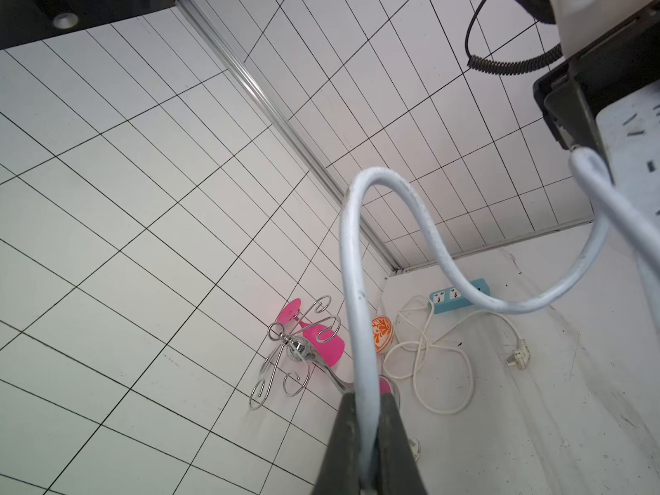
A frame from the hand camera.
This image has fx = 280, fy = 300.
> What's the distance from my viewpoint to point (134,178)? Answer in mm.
Approx. 570 mm.
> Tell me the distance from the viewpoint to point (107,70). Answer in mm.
Approx. 578 mm.
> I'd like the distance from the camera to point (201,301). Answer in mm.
Approx. 596 mm.
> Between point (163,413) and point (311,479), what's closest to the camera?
Point (163,413).
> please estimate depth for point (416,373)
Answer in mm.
Approx. 642 mm.
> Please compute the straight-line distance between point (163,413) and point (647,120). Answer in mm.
Approx. 690 mm.
